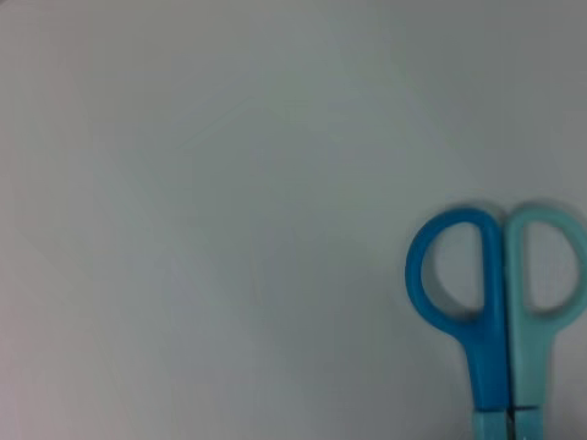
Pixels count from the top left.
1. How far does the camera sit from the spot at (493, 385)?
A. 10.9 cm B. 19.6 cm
B
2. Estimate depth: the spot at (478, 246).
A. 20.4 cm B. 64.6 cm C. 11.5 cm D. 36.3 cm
A
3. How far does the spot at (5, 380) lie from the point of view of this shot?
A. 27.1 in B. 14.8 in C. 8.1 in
C
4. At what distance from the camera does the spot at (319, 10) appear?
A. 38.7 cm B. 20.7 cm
B
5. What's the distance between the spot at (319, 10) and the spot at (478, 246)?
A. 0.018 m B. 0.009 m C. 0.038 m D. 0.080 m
D
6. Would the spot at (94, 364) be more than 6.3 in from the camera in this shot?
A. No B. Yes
B
